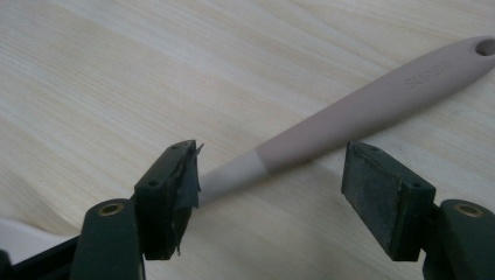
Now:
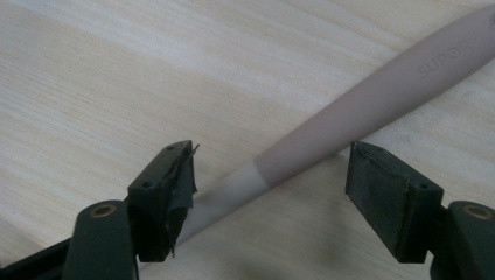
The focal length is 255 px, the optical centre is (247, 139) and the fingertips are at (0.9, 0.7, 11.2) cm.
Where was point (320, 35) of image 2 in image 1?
[325, 55]
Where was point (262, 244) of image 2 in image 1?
[256, 232]
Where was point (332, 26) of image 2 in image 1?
[336, 48]
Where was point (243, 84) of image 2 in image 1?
[255, 89]
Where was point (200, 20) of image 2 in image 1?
[225, 36]
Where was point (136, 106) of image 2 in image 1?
[161, 100]
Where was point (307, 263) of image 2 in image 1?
[298, 256]
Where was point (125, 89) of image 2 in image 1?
[155, 85]
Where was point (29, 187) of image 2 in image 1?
[58, 160]
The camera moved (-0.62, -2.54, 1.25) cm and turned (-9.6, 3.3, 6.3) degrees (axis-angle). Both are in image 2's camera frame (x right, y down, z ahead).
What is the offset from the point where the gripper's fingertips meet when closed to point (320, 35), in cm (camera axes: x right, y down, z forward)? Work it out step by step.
In image 1: (325, 55)
Lens distortion: small
Corrected for the turn = (325, 55) rotated by (9.6, -3.3, -6.3) degrees = (302, -2)
Parallax in y = -2 − 35 = -37 px
Pixels from centre = -2 − 139 = -141 px
Depth = (focal length × move down − pixels from centre × move ahead) / parallax = (255 × (-2.54) − (-141) × 1.25) / (-37) = (-647.7 − (-176.25)) / (-37) = -471.45 / (-37) = 12.7 cm
Right of the camera = (x − centre x) × depth / focal length = (320 − 247) × 12.7 / 255 = 3.6 cm
Down from the camera = (y − centre y) × depth / focal length = (35 − 139) × 12.7 / 255 = -5.2 cm
From the fingertips = (right, down, depth) − fingertips = (3.6, -5.2, 12.7) − (0.9, 0.7, 11.2) = (2.7, -5.9, 1.5) cm
Would the fingertips close on that exact spot? no
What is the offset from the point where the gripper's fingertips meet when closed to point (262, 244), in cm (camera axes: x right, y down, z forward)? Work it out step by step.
In image 1: (256, 232)
Lens distortion: small
Corrected for the turn = (256, 232) rotated by (9.6, -3.3, -6.3) degrees = (249, 185)
Parallax in y = 185 − 244 = -59 px
Pixels from centre = 185 − 139 = 46 px
Depth = (focal length × move down − pixels from centre × move ahead) / parallax = (255 × (-2.54) − 46 × 1.25) / (-59) = (-647.7 − 57.5) / (-59) = -705.2 / (-59) = 12.0 cm
Right of the camera = (x − centre x) × depth / focal length = (262 − 247) × 12.0 / 255 = 0.7 cm
Down from the camera = (y − centre y) × depth / focal length = (244 − 139) × 12.0 / 255 = 4.9 cm
From the fingertips = (right, down, depth) − fingertips = (0.7, 4.9, 12.0) − (0.9, 0.7, 11.2) = (-0.2, 4.2, 0.8) cm
Would the fingertips close on that exact spot? no
